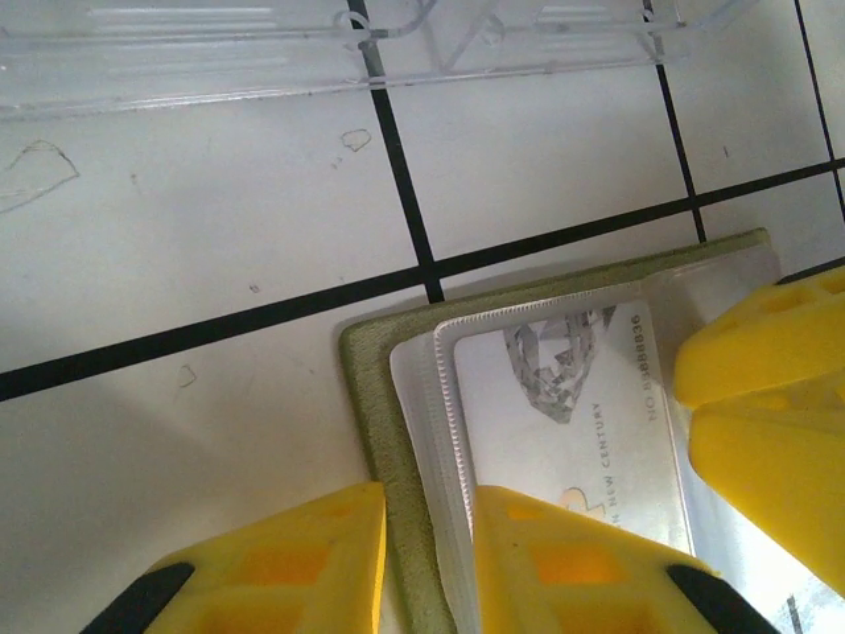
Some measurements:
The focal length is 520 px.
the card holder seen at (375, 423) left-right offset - left by 1.0 centimeters
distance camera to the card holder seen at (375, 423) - 10.1 centimeters
